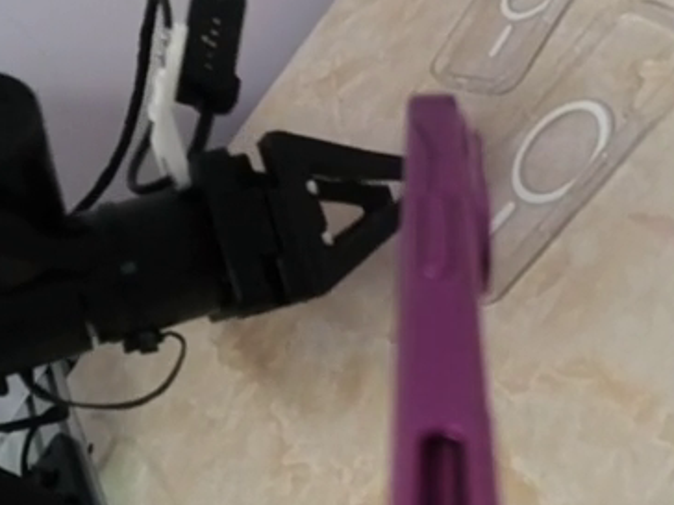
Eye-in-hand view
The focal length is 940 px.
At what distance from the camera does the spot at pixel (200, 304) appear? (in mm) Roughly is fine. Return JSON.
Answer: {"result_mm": 384}
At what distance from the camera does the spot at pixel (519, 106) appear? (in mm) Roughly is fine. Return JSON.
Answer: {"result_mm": 458}
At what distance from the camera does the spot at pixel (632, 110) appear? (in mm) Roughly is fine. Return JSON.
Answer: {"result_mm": 393}
